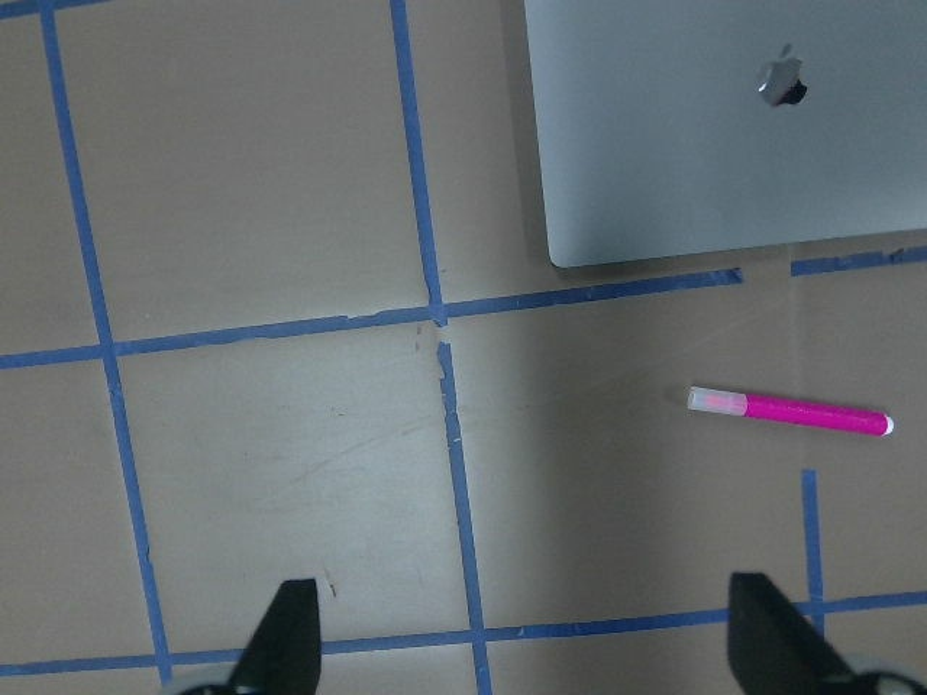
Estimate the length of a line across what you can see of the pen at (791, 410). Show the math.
Real size: about 13.6 cm
Edges: (688, 396), (892, 425)
Size in the image = sqrt((892 - 688)^2 + (425 - 396)^2) = 206 px
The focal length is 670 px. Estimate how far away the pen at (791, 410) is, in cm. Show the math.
Distance = focal length * real size / size in the image = 670 * 13.6 / 206 = 44.2 cm
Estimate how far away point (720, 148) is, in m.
0.432
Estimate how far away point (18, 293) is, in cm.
48.2
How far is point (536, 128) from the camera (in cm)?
44.5
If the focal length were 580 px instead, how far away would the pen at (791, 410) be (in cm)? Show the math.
Distance = focal length * real size / size in the image = 580 * 13.6 / 206 = 38.3 cm
